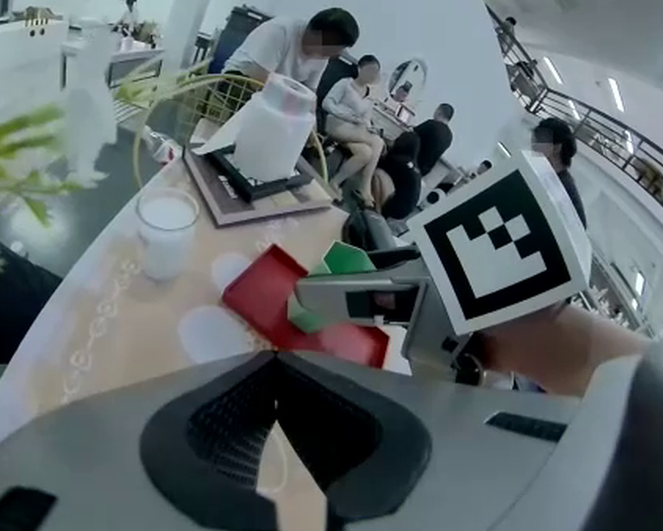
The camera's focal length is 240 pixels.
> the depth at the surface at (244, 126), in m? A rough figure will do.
0.26 metres.
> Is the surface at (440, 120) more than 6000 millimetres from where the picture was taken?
no
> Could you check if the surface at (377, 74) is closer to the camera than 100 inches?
yes
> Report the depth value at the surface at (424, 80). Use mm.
That's 2553 millimetres.
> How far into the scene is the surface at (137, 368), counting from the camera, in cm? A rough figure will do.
Depth: 15 centimetres.
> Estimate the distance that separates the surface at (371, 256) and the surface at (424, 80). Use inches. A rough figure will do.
Just about 138 inches.
